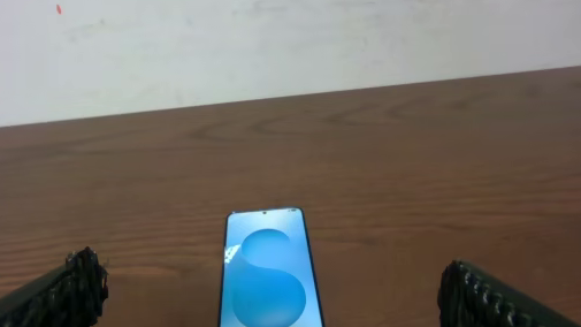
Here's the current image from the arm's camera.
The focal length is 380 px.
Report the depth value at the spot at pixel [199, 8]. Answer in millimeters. 528 millimeters
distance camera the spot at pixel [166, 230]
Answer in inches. 14 inches
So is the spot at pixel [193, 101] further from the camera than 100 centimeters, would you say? no
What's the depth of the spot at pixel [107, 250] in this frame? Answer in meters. 0.33 meters
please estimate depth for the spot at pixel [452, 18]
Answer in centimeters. 61 centimeters
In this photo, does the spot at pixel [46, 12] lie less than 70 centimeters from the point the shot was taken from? yes
